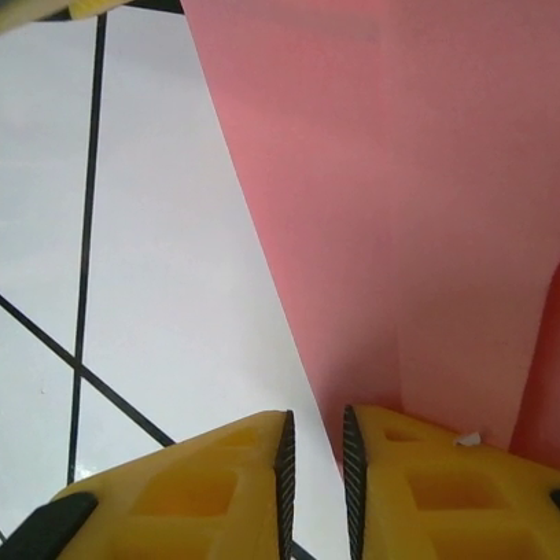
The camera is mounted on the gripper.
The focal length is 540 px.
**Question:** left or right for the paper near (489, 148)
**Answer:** Right.

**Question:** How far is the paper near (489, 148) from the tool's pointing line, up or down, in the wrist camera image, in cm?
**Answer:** 5.0 centimetres up.

